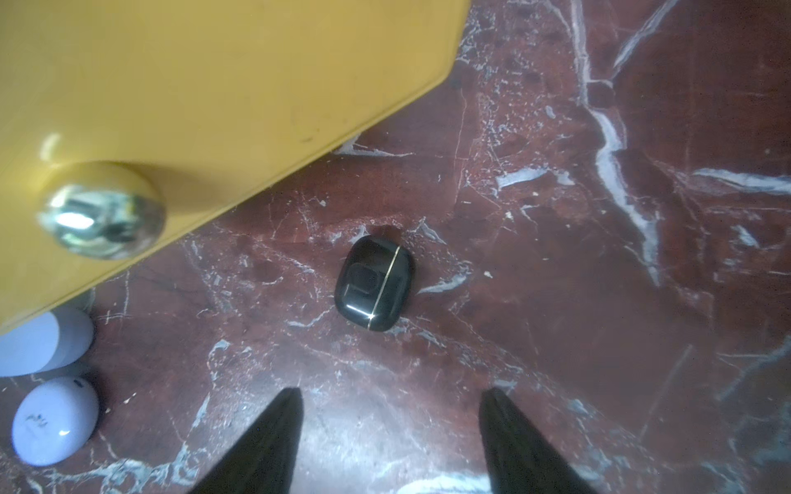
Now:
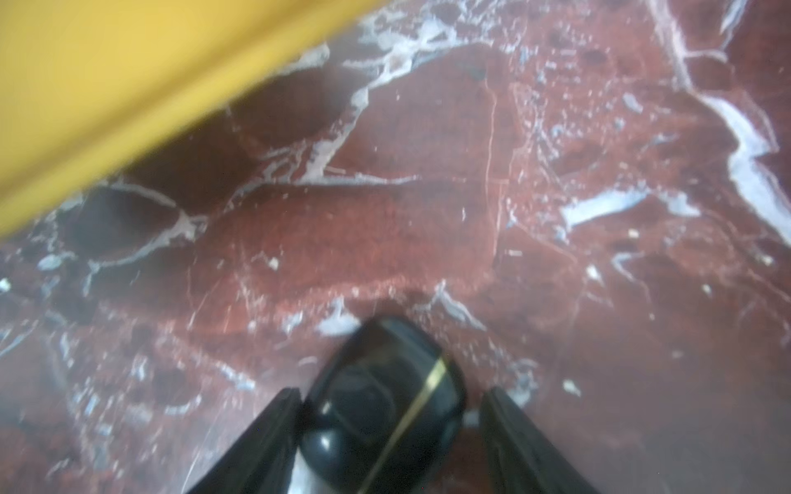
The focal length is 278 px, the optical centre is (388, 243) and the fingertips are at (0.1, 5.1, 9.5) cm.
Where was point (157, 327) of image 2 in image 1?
[252, 238]
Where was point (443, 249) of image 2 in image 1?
[425, 198]
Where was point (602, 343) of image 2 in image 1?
[508, 252]
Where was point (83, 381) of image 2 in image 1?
[210, 268]
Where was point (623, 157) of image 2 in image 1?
[538, 147]
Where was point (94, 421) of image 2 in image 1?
[220, 288]
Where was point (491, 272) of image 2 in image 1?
[452, 212]
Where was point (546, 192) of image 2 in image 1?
[490, 166]
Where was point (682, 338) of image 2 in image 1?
[550, 251]
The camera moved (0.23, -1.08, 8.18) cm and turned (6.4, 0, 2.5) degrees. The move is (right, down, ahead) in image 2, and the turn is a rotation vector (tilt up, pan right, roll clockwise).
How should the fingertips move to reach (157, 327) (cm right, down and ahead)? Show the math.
Match in image 1: (252, 238)
Lens distortion: small
Corrected for the turn = (252, 238) rotated by (-6.4, 0, -2.5) degrees = (252, 275)
Shift in x = 252 - 157 = 95 px
Pixels from centre = 252 - 388 = -136 px
Depth = (focal length · move right - pixels from centre · move ahead) / shift = (278 · 0.23 - (-136) · 8.18) / 95 = (63.94 - (-1112.48)) / 95 = 1176.42 / 95 = 12.4 cm
Right of the camera ≈ -10.3 cm
Down from the camera ≈ 3.5 cm
Offset = (right, down, depth) - fingertips = (-10.3, 3.5, 12.4) - (0.1, 5.1, 9.5) = (-10.4, -1.6, 2.9) cm
If I closed now, would that point be between the fingertips? no
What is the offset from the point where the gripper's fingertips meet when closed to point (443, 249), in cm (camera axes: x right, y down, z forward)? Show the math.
Match in image 1: (425, 198)
Lens distortion: small, but non-square pixels can throw off triangulation
Estimated depth ≈ 11.7 cm
Right of the camera = (x - centre x) · depth / focal length = (443 - 388) · 11.7 / 278 = 2.3 cm
Down from the camera = (y - centre y) · depth / focal length = (249 - 243) · 11.7 / 278 = 0.3 cm
Offset = (right, down, depth) - fingertips = (2.3, 0.3, 11.7) - (0.1, 5.1, 9.5) = (2.2, -4.8, 2.2) cm
If I closed now, would that point be between the fingertips? no
